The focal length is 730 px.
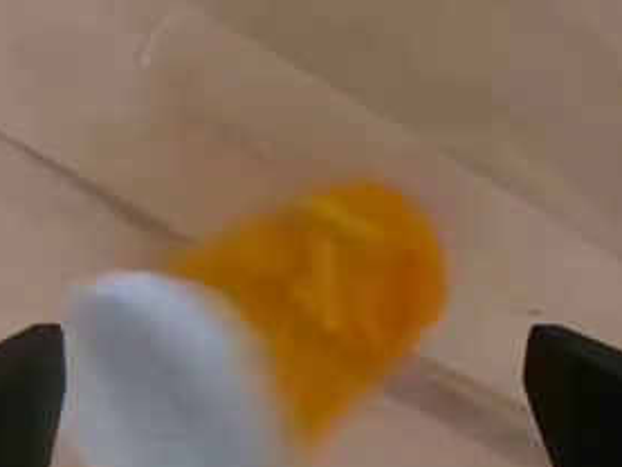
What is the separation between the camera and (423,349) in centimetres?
17.7

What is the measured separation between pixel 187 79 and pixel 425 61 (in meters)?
0.053

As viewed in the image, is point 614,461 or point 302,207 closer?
point 614,461

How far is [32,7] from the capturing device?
15.6cm

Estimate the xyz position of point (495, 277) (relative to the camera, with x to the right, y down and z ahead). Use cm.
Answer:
(4.2, 1.0, 17.4)

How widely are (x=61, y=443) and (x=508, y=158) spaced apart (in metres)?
0.129

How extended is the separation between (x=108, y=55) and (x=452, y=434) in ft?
0.400

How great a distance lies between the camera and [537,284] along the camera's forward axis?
0.573 ft

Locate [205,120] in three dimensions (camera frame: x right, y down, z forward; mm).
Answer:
(-24, -26, 163)

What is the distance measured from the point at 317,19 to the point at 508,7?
0.133 feet

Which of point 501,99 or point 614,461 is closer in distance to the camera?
point 614,461

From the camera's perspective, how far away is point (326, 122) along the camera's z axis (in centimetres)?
16.4

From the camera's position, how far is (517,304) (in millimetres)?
176

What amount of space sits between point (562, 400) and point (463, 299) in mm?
75

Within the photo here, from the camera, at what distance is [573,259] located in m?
0.173

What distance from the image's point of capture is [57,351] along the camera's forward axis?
0.098 metres

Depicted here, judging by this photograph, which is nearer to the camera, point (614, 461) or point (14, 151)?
point (614, 461)

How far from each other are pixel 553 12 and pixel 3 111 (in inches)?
4.87

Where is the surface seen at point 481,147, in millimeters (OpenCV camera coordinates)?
(37, -19, 167)

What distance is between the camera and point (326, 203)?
164 millimetres

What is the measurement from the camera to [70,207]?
16.7 cm
